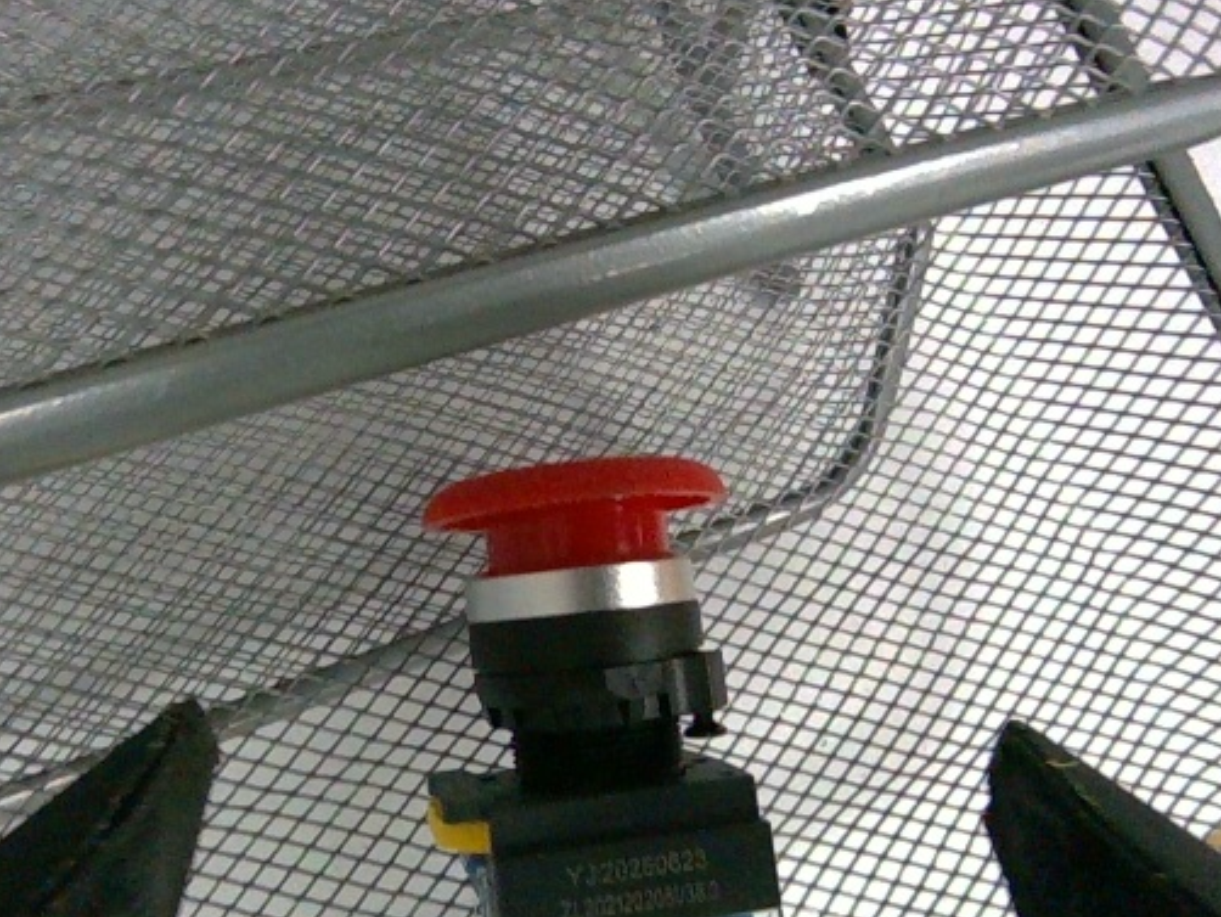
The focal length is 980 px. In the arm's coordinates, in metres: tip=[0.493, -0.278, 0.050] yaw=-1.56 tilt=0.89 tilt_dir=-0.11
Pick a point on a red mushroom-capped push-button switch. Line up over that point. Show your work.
Red mushroom-capped push-button switch: pixel (597, 643)
Spot straight below the gripper: (554, 729)
Gap right in the picture: about 0.004 m
Gap up in the picture: about 0.009 m
Picture right, in the arm's axes = (cos(yaw), sin(yaw)) = (cos(-1.56), sin(-1.56)) = (0.011, -1.000)
Picture up, in the arm's axes = (-sin(yaw), cos(yaw)) = (1.000, 0.011)
Move = gap right * picture right + gap up * picture up = 0.004 * (0.011, -1.000) + 0.009 * (1.000, 0.011) = (0.009, -0.004) m
Target = tip + move = (0.493, -0.278) + (0.009, -0.004) = (0.502, -0.282) m
Distance to move = sqrt(0.009^2 + (-0.004)^2) = 0.010 m
Already lined up (within 0.02 m)? 0.010 < 0.02, so yes
